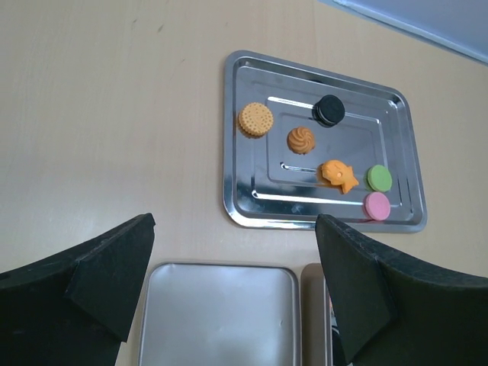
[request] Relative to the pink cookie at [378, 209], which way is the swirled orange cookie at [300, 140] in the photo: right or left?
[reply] left
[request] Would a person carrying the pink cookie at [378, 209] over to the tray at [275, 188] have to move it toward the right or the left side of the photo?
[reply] left
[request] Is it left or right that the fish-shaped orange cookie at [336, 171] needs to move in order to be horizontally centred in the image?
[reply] left
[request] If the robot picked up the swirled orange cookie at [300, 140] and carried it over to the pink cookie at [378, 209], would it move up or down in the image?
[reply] down
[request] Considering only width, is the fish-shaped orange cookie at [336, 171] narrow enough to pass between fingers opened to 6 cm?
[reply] yes
